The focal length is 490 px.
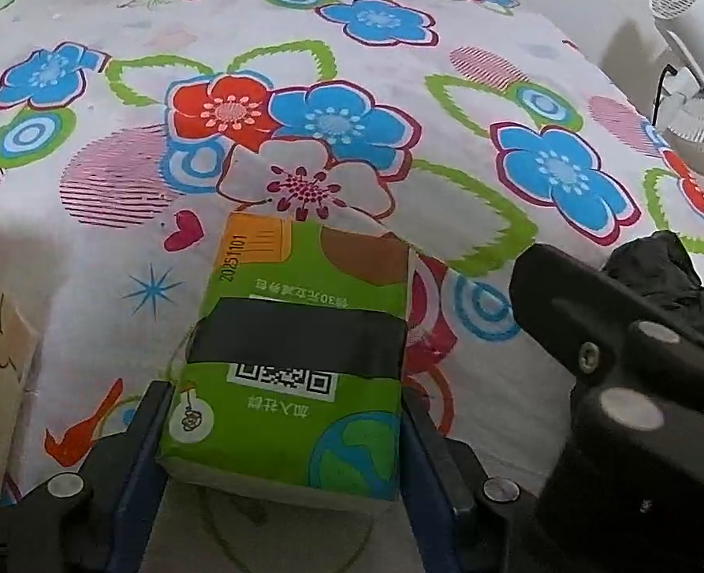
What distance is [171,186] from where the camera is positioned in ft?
0.585

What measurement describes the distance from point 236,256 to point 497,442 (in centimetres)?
9.2

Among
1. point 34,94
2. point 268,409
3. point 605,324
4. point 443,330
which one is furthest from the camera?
point 34,94

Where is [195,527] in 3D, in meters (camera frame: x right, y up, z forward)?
(-0.038, -0.062, 0.109)

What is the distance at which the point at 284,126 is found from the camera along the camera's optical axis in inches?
8.29

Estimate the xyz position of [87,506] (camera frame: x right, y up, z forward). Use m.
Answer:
(-0.044, -0.039, 0.068)

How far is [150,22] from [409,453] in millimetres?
311

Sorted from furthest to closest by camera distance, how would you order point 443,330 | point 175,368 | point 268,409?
point 443,330, point 175,368, point 268,409

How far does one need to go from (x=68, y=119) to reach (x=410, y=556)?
0.234 meters

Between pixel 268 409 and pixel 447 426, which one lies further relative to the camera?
pixel 447 426

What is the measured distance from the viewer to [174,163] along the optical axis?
18.7cm

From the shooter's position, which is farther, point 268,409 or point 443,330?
point 443,330

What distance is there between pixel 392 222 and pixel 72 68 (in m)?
0.210

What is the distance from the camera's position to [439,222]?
0.186 meters

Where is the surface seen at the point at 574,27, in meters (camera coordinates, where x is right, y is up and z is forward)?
(0.342, 0.369, 0.588)

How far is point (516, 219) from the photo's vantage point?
0.194 meters

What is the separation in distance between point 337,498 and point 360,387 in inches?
1.00

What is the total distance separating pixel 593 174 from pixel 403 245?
0.150 metres

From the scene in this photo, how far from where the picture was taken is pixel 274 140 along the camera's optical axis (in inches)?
8.01

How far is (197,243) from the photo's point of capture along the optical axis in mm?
164

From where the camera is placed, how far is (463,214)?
19.1 cm

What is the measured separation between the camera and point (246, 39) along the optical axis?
10.36 inches

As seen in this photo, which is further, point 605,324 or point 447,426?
point 447,426
